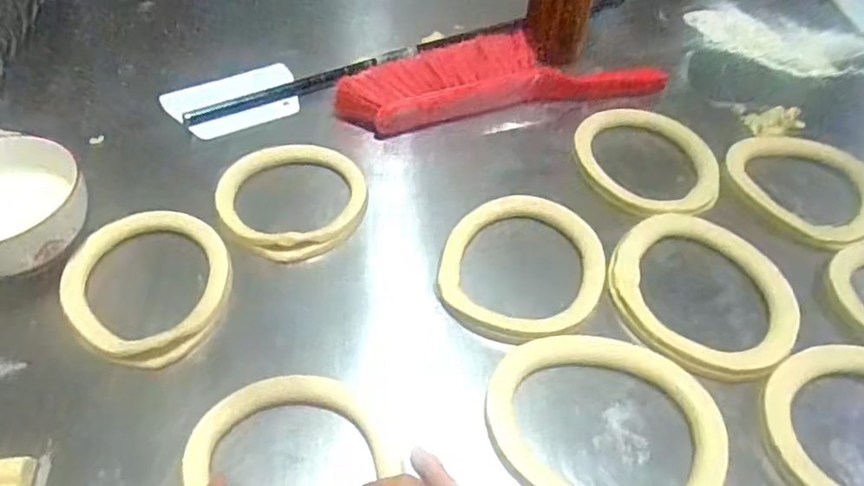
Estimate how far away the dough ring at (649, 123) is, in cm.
69.4
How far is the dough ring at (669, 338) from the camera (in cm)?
57.2
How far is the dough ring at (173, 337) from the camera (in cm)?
54.9
